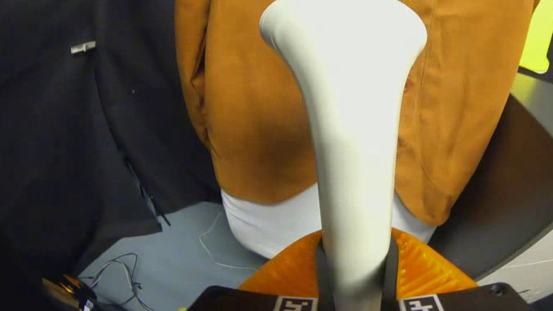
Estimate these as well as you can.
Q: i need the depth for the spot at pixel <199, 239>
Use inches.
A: about 53.0 in
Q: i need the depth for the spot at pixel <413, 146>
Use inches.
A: about 10.6 in
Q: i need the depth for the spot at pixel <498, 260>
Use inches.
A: about 7.0 in
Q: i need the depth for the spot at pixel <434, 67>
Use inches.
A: about 8.6 in
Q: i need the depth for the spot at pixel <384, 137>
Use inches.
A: about 4.0 in
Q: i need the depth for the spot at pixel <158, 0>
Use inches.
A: about 22.2 in
